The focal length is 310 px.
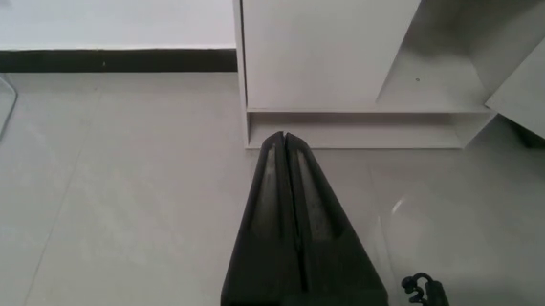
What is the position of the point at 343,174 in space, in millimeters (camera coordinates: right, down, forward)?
(140, 43, 628)

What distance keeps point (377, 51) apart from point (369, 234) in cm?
31.4

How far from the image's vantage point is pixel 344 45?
0.439 m

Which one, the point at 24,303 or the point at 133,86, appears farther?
the point at 133,86

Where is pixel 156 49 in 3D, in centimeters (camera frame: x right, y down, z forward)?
(-26.6, -23.6, 70.4)

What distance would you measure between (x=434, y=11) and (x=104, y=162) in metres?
0.734

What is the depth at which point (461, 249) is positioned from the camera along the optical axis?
56.1 centimetres

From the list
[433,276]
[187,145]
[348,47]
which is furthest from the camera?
[187,145]

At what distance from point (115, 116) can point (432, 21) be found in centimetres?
70.5

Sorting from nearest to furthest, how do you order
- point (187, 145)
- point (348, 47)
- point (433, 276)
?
point (348, 47) < point (433, 276) < point (187, 145)

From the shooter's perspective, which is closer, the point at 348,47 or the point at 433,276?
the point at 348,47

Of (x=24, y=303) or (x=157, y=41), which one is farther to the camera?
(x=157, y=41)

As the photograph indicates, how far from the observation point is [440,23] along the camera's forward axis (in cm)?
66.5

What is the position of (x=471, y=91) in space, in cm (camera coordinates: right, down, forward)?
(35.5, -11.0, 57.3)

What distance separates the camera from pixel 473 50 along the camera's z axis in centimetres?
60.3

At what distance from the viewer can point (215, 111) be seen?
0.698m

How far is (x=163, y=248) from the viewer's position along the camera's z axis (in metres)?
0.530

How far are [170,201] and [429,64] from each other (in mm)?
554

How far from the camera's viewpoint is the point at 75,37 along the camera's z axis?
67.1 cm

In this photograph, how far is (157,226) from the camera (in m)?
0.550

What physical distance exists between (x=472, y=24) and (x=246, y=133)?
0.474 meters

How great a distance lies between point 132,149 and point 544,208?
2.675 ft

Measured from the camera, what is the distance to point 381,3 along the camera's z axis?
0.390 meters
